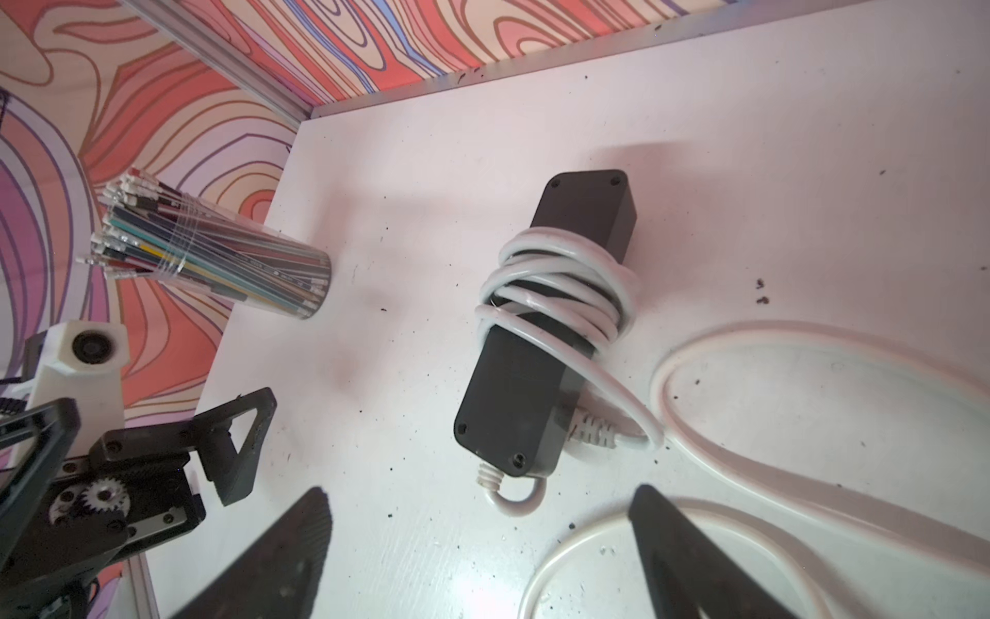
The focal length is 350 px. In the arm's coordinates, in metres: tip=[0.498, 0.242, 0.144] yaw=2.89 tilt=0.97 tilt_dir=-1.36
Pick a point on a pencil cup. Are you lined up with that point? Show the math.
Pencil cup: pixel (170, 237)
Spot straight below the gripper: (605, 480)
Error right in the image ≈ -0.309 m
Error up in the image ≈ 0.174 m
Image right, in the arm's axes = (cos(yaw), sin(yaw)) = (cos(2.89), sin(2.89)) = (-0.969, 0.249)
Image up, in the arm's axes = (-sin(yaw), cos(yaw)) = (-0.249, -0.969)
Move = error right · image right + error up · image up = -0.309 · (-0.969, 0.249) + 0.174 · (-0.249, -0.969) = (0.256, -0.246) m
Goal = tip + move = (0.498, 0.242) + (0.256, -0.246) = (0.754, -0.004) m
Distance to move = √(0.256² + (-0.246)²) = 0.355 m
Lined up (within 0.02 m)? 0.355 ≥ 0.02, so no
